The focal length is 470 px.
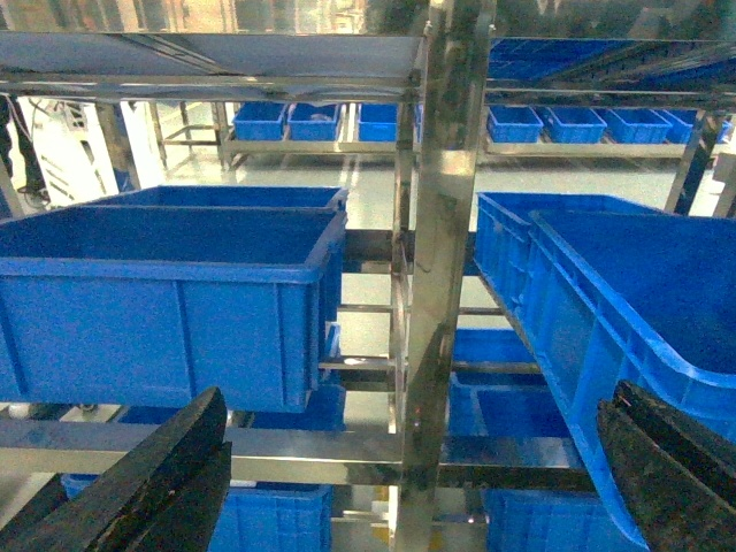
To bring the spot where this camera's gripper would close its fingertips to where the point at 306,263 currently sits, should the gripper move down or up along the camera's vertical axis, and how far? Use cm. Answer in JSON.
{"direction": "up", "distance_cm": 4.5}

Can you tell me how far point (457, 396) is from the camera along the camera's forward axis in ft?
3.341

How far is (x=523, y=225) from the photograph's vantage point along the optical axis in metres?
0.709

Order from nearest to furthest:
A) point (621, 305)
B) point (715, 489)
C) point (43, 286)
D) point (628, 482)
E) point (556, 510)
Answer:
point (715, 489), point (628, 482), point (621, 305), point (43, 286), point (556, 510)

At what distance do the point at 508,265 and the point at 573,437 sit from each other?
0.395 meters

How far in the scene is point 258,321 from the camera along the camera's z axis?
47.0cm

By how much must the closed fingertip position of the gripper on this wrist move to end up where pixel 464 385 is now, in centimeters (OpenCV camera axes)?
(17.8, 19.3, 91.2)

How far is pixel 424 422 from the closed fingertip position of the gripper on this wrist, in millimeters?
346

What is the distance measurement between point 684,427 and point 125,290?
49.0cm

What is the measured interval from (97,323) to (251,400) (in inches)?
7.00

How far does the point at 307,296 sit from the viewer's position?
1.543ft

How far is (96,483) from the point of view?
0.069m

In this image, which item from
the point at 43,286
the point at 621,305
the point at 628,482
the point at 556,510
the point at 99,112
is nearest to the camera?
the point at 628,482

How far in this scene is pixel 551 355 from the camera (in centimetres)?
57.0

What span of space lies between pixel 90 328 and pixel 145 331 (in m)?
0.059

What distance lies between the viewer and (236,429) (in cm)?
49.6

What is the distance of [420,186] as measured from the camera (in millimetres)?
318

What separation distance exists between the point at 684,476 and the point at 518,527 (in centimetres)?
75.8

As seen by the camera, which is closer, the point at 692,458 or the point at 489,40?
the point at 692,458

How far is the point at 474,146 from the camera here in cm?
30.3

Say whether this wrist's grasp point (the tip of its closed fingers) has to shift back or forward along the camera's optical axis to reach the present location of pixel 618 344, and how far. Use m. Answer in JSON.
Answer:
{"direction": "forward", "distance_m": 0.277}

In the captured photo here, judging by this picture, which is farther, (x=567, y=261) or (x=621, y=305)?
(x=567, y=261)

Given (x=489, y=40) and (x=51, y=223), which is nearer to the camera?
(x=489, y=40)

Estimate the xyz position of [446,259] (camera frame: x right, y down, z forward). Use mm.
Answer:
(51, -20, 344)

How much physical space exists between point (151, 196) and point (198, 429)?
42.67 inches

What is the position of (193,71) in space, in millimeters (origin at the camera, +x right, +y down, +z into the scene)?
(-212, -248, 532)

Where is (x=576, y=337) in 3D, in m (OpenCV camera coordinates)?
(0.207, 0.053, 0.484)
